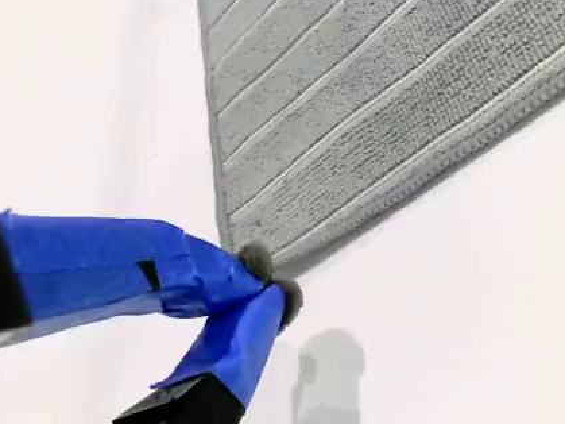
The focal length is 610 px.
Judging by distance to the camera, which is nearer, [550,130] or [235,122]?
[550,130]

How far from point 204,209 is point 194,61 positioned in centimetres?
7.4

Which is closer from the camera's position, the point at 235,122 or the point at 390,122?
the point at 390,122

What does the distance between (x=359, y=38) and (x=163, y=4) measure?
5.45 inches

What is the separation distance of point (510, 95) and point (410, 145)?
0.094 ft

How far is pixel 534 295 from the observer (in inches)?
4.89

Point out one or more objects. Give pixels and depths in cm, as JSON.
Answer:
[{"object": "towel", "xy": [401, 56], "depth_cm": 17.4}]

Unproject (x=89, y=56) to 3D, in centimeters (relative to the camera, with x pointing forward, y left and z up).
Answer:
(33.7, 10.2, 8.3)

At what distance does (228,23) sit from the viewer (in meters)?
0.252

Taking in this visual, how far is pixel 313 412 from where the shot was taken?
0.158 meters

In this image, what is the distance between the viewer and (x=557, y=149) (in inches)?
5.16

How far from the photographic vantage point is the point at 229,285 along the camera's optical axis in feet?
0.394

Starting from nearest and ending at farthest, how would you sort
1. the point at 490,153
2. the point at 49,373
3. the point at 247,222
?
the point at 490,153 < the point at 247,222 < the point at 49,373

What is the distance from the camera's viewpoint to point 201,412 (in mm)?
95

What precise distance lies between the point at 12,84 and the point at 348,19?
0.936 feet

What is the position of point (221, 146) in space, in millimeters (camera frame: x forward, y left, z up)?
(227, 22, 24)

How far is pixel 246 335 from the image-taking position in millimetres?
116

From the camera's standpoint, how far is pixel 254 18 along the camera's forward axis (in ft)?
0.789
